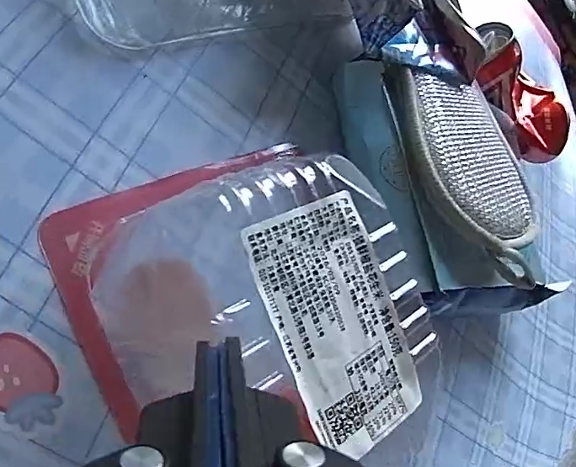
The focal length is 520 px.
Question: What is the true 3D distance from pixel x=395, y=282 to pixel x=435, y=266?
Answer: 4 centimeters

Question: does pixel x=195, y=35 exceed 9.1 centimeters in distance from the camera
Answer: yes

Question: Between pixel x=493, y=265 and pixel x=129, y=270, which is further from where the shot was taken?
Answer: pixel x=493, y=265

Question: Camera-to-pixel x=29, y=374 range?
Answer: 14 centimeters

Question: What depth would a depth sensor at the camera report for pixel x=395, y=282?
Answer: 18 centimeters

